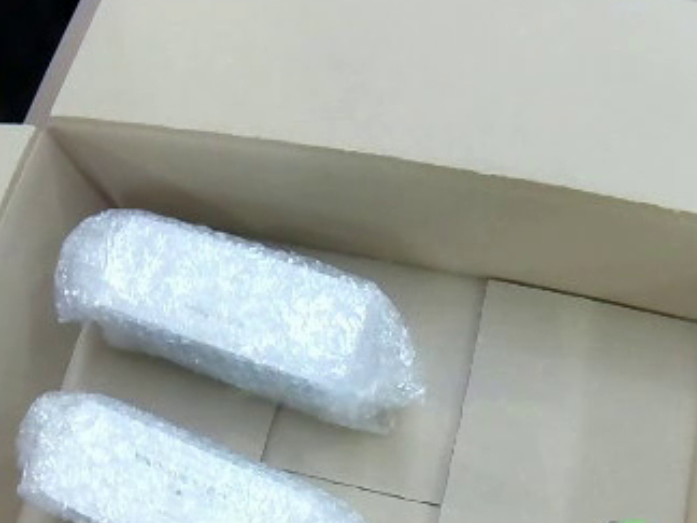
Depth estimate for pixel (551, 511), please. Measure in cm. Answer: Pixel (551, 511) sits about 35.8 cm away.
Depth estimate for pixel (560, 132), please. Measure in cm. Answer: Pixel (560, 132) sits about 32.6 cm away.
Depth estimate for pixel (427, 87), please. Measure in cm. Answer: Pixel (427, 87) sits about 34.0 cm away.
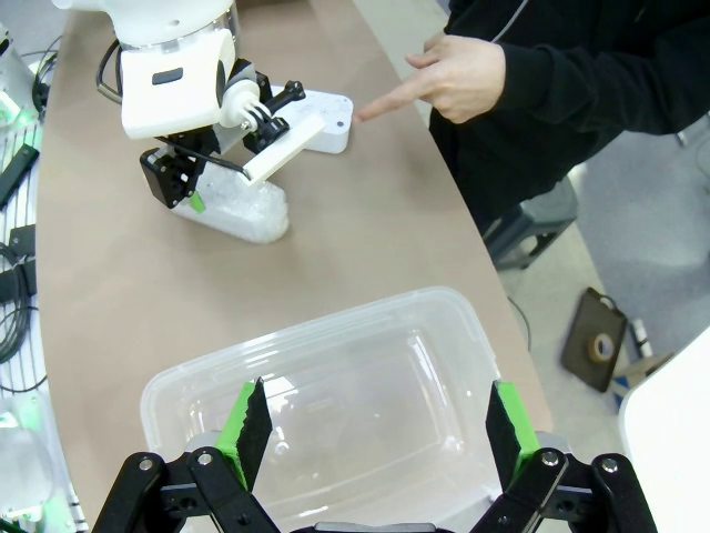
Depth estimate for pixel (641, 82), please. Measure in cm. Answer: Pixel (641, 82) sits about 36.9 cm away.
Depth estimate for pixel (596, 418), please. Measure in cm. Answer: Pixel (596, 418) sits about 138.7 cm away.
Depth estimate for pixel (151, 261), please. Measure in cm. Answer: Pixel (151, 261) sits about 45.4 cm away.
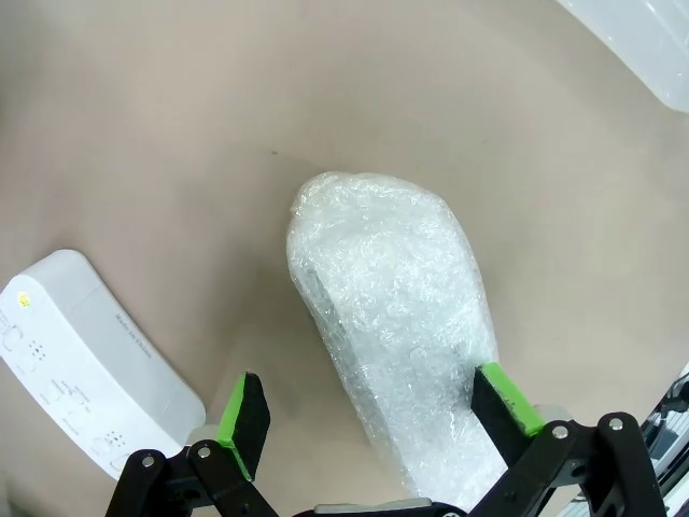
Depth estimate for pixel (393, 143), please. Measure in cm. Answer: Pixel (393, 143) sits about 18.1 cm away.
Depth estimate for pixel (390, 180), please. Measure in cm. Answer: Pixel (390, 180) sits about 18.2 cm away.
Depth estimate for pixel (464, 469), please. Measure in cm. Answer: Pixel (464, 469) sits about 14.4 cm away.
